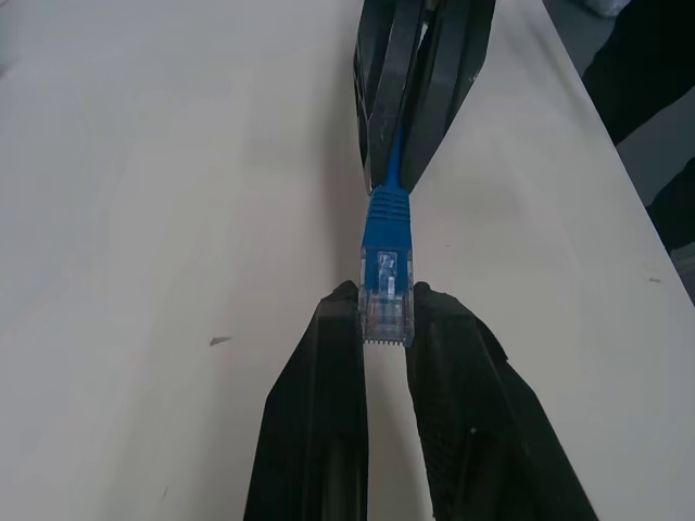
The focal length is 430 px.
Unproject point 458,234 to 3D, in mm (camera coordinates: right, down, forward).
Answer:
(44, -11, 168)

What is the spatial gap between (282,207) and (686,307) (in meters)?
0.155

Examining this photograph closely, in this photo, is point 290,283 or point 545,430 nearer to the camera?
point 545,430

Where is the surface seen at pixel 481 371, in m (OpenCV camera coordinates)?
(0.021, 0.017, 0.067)

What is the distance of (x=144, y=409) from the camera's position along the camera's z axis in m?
0.128

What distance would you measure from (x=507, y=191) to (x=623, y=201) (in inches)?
1.97

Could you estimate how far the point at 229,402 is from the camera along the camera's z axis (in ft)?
0.424

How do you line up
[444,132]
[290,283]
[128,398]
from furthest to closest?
1. [290,283]
2. [128,398]
3. [444,132]

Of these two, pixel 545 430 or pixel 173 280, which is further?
pixel 173 280

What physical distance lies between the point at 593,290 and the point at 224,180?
15.4cm

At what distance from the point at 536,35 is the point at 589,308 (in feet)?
0.636

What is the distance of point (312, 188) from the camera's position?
183 mm

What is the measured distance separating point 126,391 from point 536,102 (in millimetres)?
226

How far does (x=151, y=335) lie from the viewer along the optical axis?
14.2cm

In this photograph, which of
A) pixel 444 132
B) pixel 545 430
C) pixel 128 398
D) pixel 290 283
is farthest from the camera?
pixel 290 283

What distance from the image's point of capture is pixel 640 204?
18.0 cm

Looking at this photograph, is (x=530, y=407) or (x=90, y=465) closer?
(x=530, y=407)

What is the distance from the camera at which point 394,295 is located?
90mm

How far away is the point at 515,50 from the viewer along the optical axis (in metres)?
0.249

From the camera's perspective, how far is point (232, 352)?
0.139 meters

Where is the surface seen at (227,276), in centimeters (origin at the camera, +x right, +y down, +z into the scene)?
(-4.4, 0.5, 15.7)

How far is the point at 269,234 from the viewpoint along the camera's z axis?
16.8 cm

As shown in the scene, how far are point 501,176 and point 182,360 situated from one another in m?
0.148
